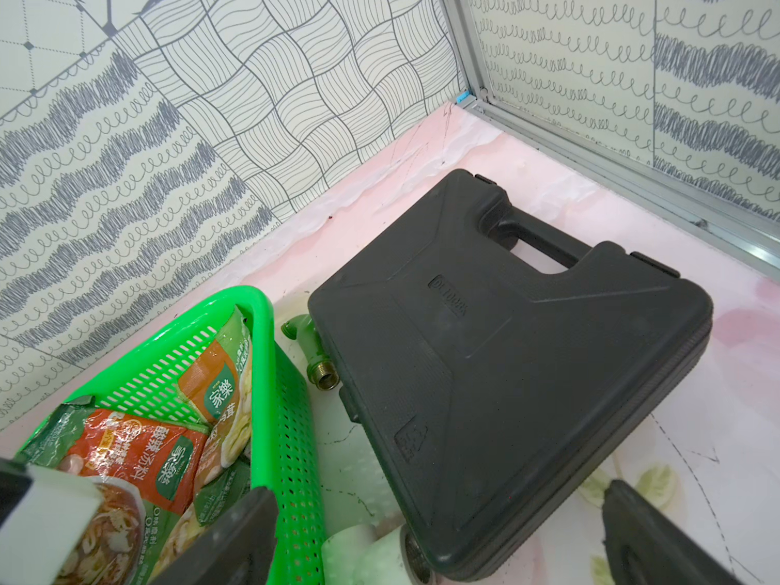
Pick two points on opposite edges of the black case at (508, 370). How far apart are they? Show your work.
Physical size ≈ 22.8 cm
Edges: (374, 239), (601, 461)
Apparent size = sqrt((601 - 374)^2 + (461 - 239)^2) = 318 px
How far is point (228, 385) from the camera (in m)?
0.316
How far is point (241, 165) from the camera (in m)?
0.521
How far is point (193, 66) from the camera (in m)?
0.439
